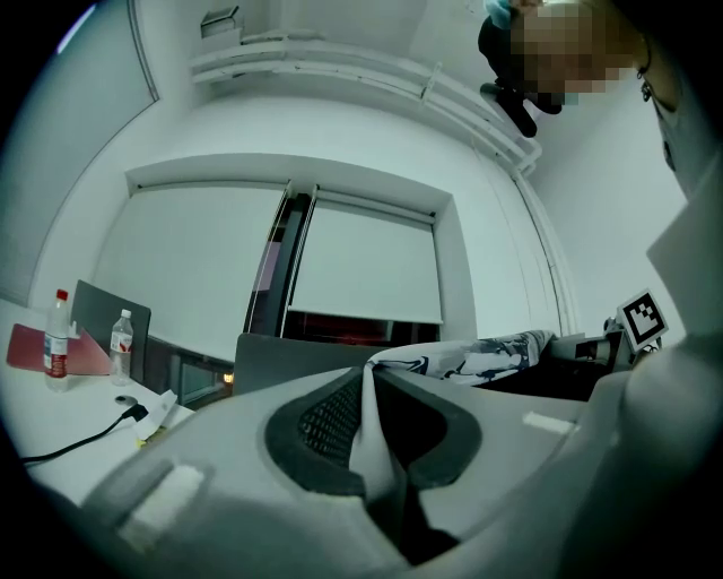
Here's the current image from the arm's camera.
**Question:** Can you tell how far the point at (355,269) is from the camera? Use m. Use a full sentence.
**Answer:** From where the picture was taken, the point at (355,269) is about 0.742 m away.

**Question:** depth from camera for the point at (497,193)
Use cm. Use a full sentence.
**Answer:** The z-distance from the camera to the point at (497,193) is 100.6 cm.

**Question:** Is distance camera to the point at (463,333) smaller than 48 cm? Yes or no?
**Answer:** no

